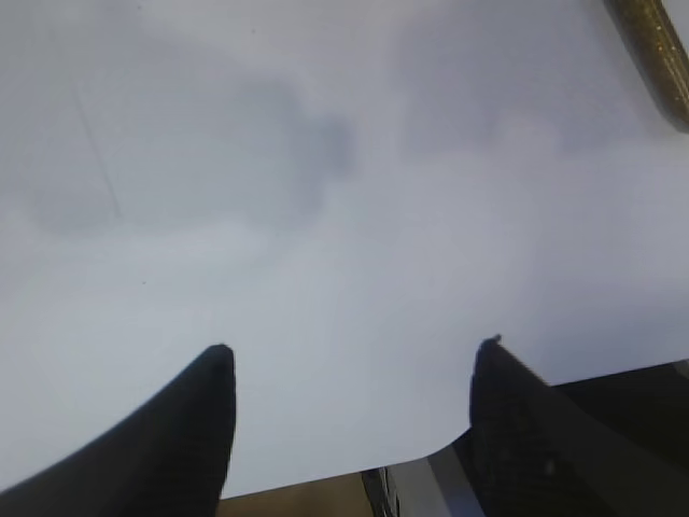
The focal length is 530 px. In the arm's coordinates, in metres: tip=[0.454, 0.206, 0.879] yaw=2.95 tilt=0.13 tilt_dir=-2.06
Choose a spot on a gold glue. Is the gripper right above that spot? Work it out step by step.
Gold glue: pixel (650, 49)
Going straight down, the gripper lands at: (341, 257)
Gap right in the picture ~ 0.116 m
Gap up in the picture ~ 0.083 m
Picture right, in the arm's axes = (cos(yaw), sin(yaw)) = (cos(2.95), sin(2.95)) = (-0.982, 0.190)
Picture up, in the arm's axes = (-sin(yaw), cos(yaw)) = (-0.190, -0.982)
Move = gap right * picture right + gap up * picture up = 0.116 * (-0.982, 0.190) + 0.083 * (-0.190, -0.982) = (-0.130, -0.059) m
New position = tip + move = (0.454, 0.206) + (-0.130, -0.059) = (0.324, 0.147) m
Distance to move = sqrt((-0.130)**2 + (-0.059)**2) = 0.143 m
Lined up (within 0.02 m)? 0.143 >= 0.02, so no
